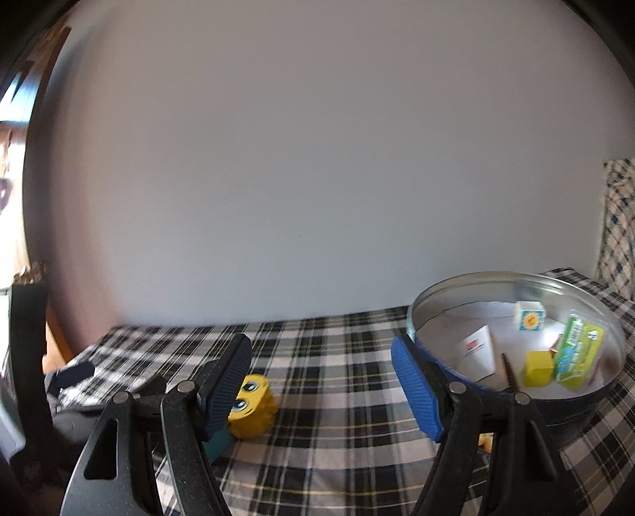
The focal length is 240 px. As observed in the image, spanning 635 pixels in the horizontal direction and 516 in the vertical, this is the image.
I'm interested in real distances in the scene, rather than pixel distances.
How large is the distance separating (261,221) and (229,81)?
236 millimetres

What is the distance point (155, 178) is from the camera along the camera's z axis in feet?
1.042

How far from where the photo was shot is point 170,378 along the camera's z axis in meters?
0.262

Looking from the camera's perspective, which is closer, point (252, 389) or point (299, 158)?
point (252, 389)

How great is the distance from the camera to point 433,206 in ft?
1.107

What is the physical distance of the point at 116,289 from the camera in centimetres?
40.1

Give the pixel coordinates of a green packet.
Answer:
(578, 353)

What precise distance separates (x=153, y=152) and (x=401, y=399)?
0.490m

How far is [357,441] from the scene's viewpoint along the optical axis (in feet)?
0.529

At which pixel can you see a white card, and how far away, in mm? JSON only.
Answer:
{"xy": [478, 353], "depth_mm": 181}

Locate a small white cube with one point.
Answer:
(530, 318)

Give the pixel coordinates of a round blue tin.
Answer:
(584, 409)

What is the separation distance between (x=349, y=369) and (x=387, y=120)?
13.41 inches

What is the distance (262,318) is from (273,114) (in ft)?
1.056

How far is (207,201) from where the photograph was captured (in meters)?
0.333

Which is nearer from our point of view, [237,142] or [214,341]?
[237,142]

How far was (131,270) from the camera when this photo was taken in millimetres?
383

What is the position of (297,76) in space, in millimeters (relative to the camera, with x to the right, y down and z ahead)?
(-35, -287, 267)

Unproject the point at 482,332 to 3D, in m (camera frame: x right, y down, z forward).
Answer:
(0.159, 0.058, 0.197)

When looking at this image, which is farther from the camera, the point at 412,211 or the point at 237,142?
the point at 412,211

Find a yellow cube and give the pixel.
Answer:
(538, 369)

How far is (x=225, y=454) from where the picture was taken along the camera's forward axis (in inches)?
6.10
